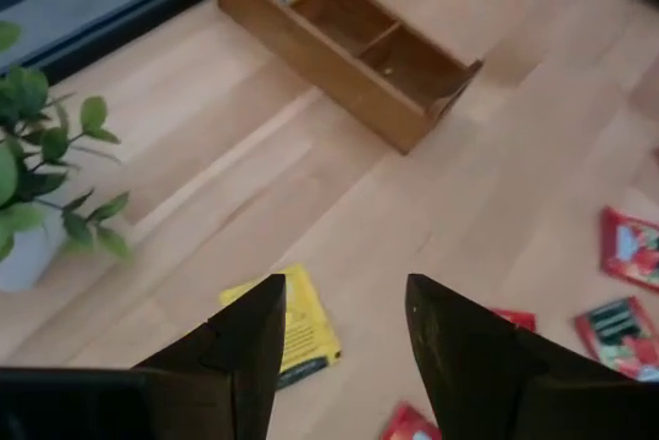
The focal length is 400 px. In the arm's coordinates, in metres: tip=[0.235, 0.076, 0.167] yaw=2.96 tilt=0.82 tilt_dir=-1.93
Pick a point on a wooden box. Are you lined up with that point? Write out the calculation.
Wooden box: pixel (405, 73)
Going straight down, the gripper lands at: (266, 366)
Offset right in the picture ≈ 0.118 m
Offset up in the picture ≈ 0.259 m
Picture right, in the arm's axes = (cos(yaw), sin(yaw)) = (cos(2.96), sin(2.96)) = (-0.984, 0.181)
Picture up, in the arm's axes = (-sin(yaw), cos(yaw)) = (-0.181, -0.984)
Move = offset right × picture right + offset up × picture up = 0.118 × (-0.984, 0.181) + 0.259 × (-0.181, -0.984) = (-0.163, -0.233) m
Goal = tip + move = (0.235, 0.076) + (-0.163, -0.233) = (0.072, -0.157) m
Length of the move = √((-0.163)² + (-0.233)²) = 0.284 m
Lined up (within 0.02 m)? 0.284 ≥ 0.02, so no
